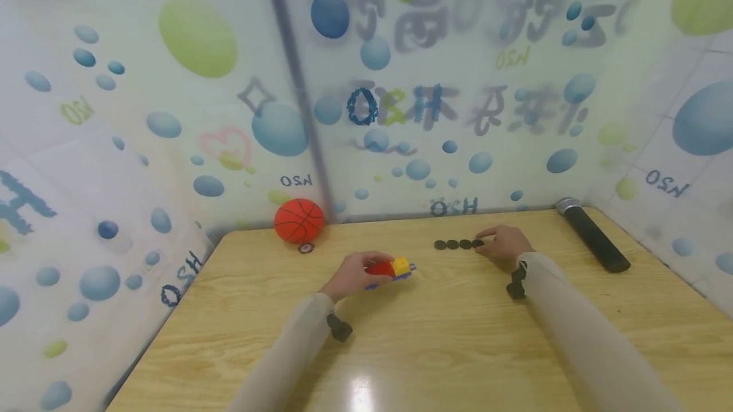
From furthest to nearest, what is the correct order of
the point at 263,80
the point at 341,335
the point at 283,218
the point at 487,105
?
1. the point at 283,218
2. the point at 487,105
3. the point at 263,80
4. the point at 341,335

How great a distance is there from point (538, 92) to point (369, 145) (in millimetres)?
372

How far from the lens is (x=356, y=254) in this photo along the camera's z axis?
50.8cm

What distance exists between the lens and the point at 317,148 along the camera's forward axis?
61.3cm

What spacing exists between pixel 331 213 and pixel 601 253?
60.8 cm

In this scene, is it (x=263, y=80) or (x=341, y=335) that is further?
(x=263, y=80)

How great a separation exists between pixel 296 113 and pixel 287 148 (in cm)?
9.6

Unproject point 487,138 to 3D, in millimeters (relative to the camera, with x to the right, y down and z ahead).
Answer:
(259, -169, 615)

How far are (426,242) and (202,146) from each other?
1.866 ft

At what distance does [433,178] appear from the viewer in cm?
67.2

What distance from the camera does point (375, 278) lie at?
49.6 centimetres

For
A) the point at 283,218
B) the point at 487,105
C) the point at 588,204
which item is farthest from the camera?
the point at 588,204

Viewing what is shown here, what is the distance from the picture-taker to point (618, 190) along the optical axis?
633 mm

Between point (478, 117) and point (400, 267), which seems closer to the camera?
point (400, 267)

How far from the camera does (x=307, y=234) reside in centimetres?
64.5

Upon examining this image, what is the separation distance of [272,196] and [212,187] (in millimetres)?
141

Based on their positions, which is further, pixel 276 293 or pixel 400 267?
pixel 276 293

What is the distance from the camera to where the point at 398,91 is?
555mm

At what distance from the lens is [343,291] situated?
1.496ft

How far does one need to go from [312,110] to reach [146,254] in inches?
17.32

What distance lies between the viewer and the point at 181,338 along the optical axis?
49.6 centimetres

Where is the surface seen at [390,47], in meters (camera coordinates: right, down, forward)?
(0.035, -0.329, 0.512)

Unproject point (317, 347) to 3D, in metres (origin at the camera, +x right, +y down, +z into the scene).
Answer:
(-0.082, 0.239, 0.412)
